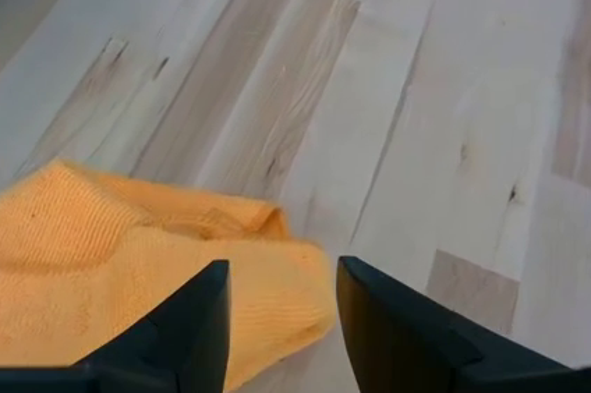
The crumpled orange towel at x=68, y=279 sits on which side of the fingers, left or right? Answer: Left.
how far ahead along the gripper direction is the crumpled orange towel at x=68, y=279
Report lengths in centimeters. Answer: ~5.5 cm.
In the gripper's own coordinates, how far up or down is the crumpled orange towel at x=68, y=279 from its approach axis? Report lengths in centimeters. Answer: Down by 3.2 cm.
